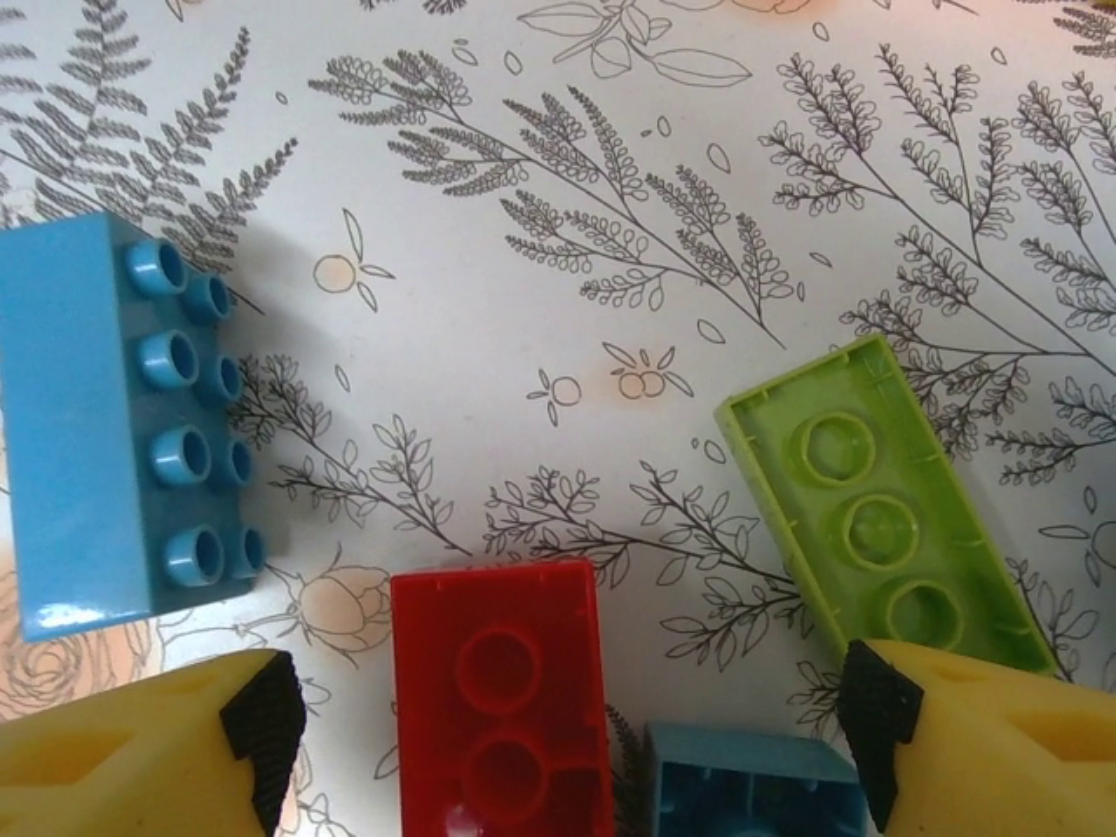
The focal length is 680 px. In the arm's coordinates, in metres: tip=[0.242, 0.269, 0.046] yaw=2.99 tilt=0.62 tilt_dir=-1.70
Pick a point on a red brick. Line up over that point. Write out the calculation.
Red brick: pixel (497, 696)
Spot straight below the gripper: (572, 662)
Offset right in the image ≈ -0.011 m
Offset up in the image ≈ -0.005 m
Image right, in the arm's axes = (cos(yaw), sin(yaw)) = (cos(2.99), sin(2.99)) = (-0.989, 0.151)
Image up, in the arm's axes = (-sin(yaw), cos(yaw)) = (-0.151, -0.989)
Move = offset right × image right + offset up × image up = -0.011 × (-0.989, 0.151) + (-0.005) × (-0.151, -0.989) = (0.012, 0.003) m
Target = tip + move = (0.242, 0.269) + (0.012, 0.003) = (0.254, 0.272) m
Distance to move = √(0.012² + 0.003²) = 0.012 m
Already lined up (within 0.02 m)? 0.012 < 0.02, so yes
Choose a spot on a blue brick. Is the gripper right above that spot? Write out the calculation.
Blue brick: pixel (124, 428)
Spot straight below the gripper: (572, 662)
Offset right in the image ≈ -0.066 m
Offset up in the image ≈ 0.035 m
Image right, in the arm's axes = (cos(yaw), sin(yaw)) = (cos(2.99), sin(2.99)) = (-0.989, 0.151)
Image up, in the arm's axes = (-sin(yaw), cos(yaw)) = (-0.151, -0.989)
Move = offset right × image right + offset up × image up = -0.066 × (-0.989, 0.151) + 0.035 × (-0.151, -0.989) = (0.060, -0.045) m
Target = tip + move = (0.242, 0.269) + (0.060, -0.045) = (0.302, 0.224) m
Distance to move = √(0.060² + (-0.045)²) = 0.075 m
Lined up (within 0.02 m)? 0.075 ≥ 0.02, so no
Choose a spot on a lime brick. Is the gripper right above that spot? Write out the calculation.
Lime brick: pixel (881, 515)
Spot straight below the gripper: (572, 662)
Offset right in the image ≈ 0.054 m
Offset up in the image ≈ 0.021 m
Image right, in the arm's axes = (cos(yaw), sin(yaw)) = (cos(2.99), sin(2.99)) = (-0.989, 0.151)
Image up, in the arm's axes = (-sin(yaw), cos(yaw)) = (-0.151, -0.989)
Move = offset right × image right + offset up × image up = 0.054 × (-0.989, 0.151) + 0.021 × (-0.151, -0.989) = (-0.057, -0.013) m
Target = tip + move = (0.242, 0.269) + (-0.057, -0.013) = (0.185, 0.256) m
Distance to move = √((-0.057)² + (-0.013)²) = 0.058 m
Lined up (within 0.02 m)? 0.058 ≥ 0.02, so no
